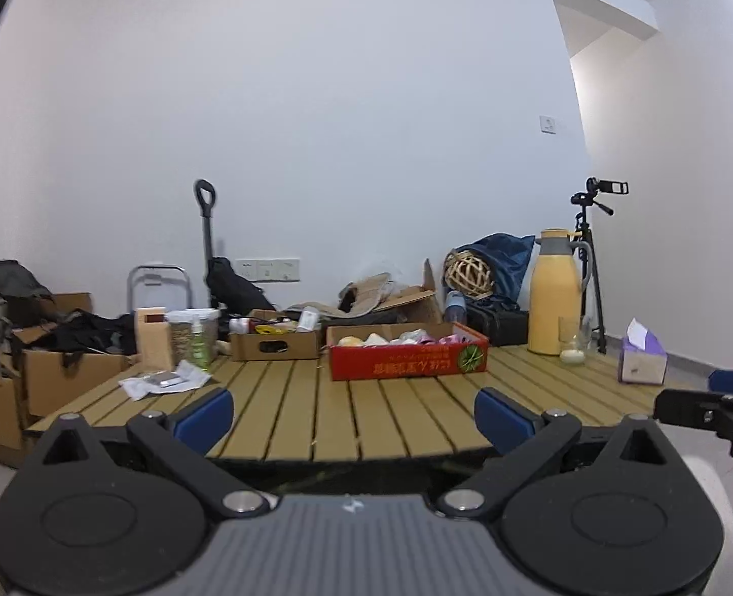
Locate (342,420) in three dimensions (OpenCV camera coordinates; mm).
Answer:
(-34, 182, 541)

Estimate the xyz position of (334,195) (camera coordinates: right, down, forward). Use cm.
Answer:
(-12.6, -40.7, 145.6)

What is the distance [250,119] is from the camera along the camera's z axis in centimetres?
138.9

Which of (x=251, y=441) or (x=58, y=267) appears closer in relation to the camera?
(x=251, y=441)

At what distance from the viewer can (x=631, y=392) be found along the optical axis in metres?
0.545

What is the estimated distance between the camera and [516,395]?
0.606 meters

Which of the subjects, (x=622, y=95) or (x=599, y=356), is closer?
(x=599, y=356)

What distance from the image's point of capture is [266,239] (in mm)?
1445

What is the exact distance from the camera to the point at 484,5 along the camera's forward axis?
143.1 cm

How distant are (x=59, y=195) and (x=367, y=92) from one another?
1503mm

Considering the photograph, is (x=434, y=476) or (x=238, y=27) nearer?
(x=434, y=476)

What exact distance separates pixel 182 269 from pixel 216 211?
10.71 inches

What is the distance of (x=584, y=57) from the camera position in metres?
2.382

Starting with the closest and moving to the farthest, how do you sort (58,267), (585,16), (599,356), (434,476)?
1. (434,476)
2. (599,356)
3. (58,267)
4. (585,16)

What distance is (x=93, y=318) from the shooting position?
0.993 meters

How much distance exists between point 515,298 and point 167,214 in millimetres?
1422

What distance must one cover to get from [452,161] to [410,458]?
134.8 cm

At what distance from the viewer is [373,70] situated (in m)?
1.422

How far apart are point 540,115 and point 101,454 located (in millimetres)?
1921

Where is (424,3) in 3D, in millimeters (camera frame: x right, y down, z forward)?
(290, -1420, 1405)

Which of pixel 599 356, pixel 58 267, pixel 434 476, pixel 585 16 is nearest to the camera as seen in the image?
pixel 434 476

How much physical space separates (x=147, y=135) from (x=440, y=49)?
1369 millimetres

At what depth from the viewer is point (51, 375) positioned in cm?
77.5
